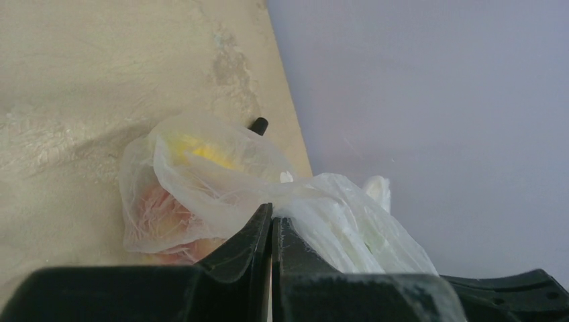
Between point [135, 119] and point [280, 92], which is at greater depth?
point [280, 92]
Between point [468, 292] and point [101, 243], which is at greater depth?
point [101, 243]
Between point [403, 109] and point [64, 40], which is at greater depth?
point [403, 109]
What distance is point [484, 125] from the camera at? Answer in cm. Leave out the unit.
45.1
